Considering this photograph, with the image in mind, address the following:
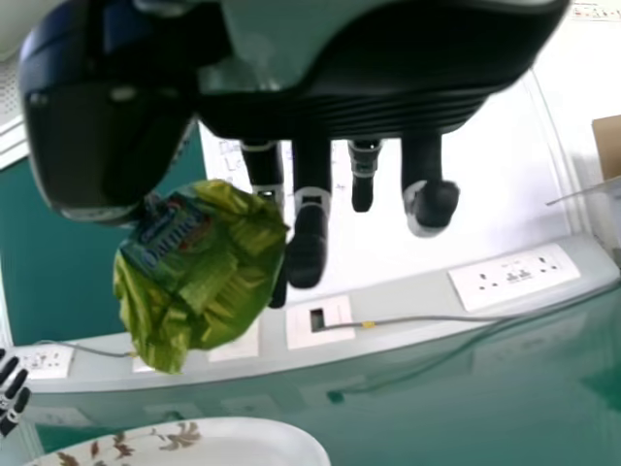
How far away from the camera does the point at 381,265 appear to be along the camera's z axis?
2.049ft

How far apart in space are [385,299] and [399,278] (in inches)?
2.34

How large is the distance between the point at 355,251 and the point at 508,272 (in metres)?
0.262

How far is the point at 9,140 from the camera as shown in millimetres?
653

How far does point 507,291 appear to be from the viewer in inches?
20.86

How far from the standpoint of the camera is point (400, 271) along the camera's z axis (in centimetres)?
62.3

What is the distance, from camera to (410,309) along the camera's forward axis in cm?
54.8

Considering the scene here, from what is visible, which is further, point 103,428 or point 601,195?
point 601,195

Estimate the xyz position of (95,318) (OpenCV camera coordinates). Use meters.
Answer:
(-0.476, 0.173, 0.642)

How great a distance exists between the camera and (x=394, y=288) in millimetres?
589

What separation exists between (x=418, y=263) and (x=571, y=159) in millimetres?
389

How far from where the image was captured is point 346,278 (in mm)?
626

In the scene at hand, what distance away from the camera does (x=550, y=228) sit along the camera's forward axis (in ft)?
2.065

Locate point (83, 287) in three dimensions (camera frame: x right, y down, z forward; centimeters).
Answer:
(-50.2, 11.0, 64.3)

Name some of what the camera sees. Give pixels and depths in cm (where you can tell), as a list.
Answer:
- whiteboard (484, 184): 63.7 cm
- packet (209, 281)
- plate (243, 443): 29.9 cm

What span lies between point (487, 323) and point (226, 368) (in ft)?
1.322
